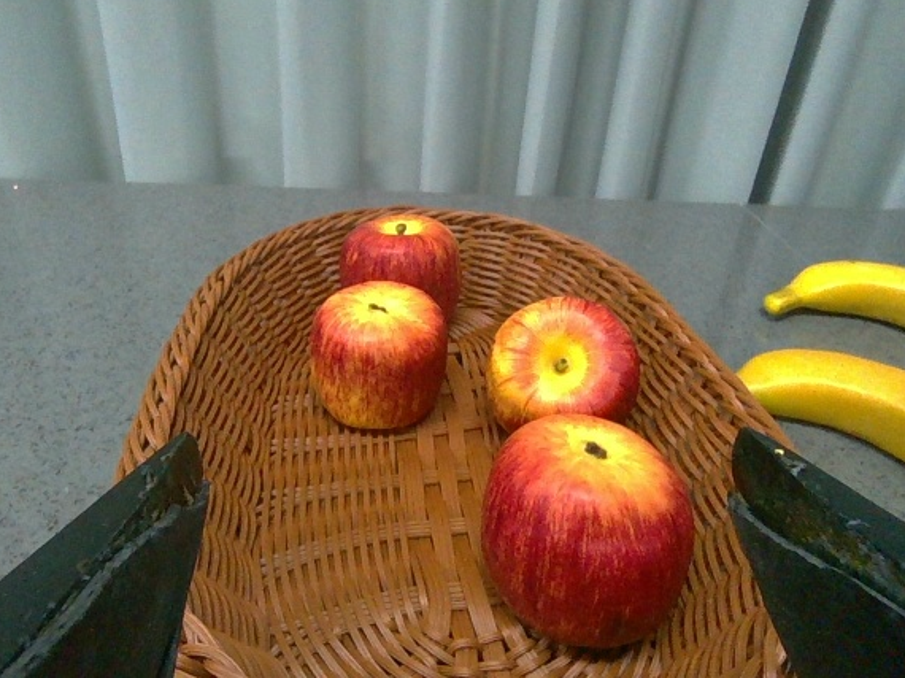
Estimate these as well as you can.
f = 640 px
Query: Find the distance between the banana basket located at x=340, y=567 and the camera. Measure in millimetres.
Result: 241 mm or so.
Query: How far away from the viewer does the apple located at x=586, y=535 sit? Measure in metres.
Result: I'd estimate 0.187 m.
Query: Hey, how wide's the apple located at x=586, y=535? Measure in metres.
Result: Maybe 0.066 m.
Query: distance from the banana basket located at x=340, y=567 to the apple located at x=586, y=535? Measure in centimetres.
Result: About 10.0 cm.
